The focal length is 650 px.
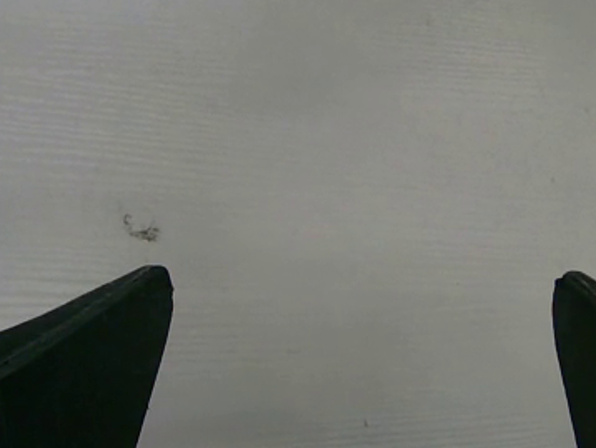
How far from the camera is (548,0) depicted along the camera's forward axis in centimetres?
29.6

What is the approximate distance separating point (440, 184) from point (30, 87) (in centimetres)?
18.2

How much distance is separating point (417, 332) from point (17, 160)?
0.644 ft

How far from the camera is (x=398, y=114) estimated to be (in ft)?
0.978

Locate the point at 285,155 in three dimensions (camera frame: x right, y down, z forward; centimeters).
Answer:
(-0.5, -3.1, 29.6)

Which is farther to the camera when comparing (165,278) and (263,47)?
(263,47)

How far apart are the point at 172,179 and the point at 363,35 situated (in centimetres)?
10.6

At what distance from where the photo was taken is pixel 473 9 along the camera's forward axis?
0.958 ft

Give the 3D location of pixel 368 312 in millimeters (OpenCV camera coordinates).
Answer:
(35, 43, 317)

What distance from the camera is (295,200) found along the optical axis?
30.1cm

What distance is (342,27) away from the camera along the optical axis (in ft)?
0.940

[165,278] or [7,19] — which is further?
[7,19]

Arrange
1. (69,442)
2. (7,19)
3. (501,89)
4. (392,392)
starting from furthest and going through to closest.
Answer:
(392,392) → (501,89) → (7,19) → (69,442)

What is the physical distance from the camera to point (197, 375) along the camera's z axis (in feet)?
1.025

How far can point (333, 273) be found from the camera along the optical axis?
311mm

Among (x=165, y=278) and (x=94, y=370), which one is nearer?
(x=94, y=370)

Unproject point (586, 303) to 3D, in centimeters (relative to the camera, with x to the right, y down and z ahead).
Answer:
(5.5, 1.5, 11.9)

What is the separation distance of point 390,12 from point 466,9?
0.037 m

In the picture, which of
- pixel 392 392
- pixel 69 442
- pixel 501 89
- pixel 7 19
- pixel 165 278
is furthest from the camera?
pixel 392 392

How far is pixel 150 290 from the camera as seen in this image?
0.465ft

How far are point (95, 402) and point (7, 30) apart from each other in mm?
204

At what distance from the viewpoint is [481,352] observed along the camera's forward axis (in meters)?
0.331

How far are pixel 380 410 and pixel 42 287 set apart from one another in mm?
169
